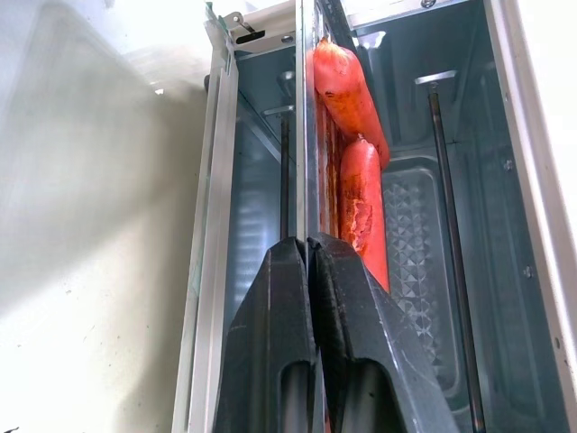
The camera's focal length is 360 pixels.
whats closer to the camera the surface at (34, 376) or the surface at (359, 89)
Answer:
the surface at (359, 89)
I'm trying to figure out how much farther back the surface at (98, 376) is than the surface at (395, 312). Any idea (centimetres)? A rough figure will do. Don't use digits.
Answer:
thirteen centimetres
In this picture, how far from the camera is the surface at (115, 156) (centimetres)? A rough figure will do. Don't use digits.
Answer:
twenty-four centimetres
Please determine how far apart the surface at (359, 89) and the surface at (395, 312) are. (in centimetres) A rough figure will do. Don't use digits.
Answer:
nine centimetres
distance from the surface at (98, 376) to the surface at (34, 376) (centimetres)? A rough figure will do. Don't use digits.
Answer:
four centimetres
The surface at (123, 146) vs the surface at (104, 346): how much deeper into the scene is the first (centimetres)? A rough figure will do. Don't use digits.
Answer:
four centimetres
